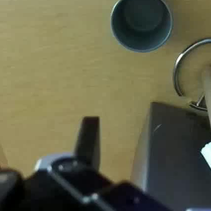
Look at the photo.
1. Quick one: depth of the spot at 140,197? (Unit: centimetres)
approx. 9.4 centimetres
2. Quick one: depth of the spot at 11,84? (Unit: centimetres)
approx. 68.8 centimetres
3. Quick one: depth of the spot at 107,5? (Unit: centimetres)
approx. 60.0 centimetres
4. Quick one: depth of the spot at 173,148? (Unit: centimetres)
approx. 52.4 centimetres
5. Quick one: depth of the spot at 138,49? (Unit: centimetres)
approx. 53.9 centimetres
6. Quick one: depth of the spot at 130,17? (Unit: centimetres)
approx. 59.5 centimetres
